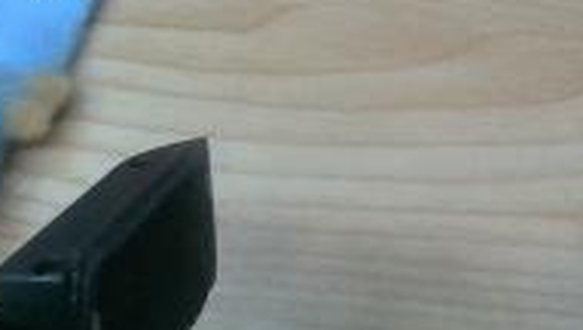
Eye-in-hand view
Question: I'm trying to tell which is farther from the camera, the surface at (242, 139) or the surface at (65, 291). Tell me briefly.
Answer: The surface at (242, 139) is farther.

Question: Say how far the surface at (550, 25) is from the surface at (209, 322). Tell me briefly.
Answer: 10.9 cm

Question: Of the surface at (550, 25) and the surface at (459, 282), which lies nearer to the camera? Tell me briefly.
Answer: Closer: the surface at (459, 282)

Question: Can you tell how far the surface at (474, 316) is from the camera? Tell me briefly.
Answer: Roughly 11.8 cm.

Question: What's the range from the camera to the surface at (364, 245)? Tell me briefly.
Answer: Roughly 13.0 cm from the viewpoint.

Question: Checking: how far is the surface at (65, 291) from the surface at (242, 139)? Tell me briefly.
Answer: Straight line: 8.6 cm.

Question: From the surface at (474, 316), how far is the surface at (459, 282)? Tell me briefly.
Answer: Looks like 0.7 cm.

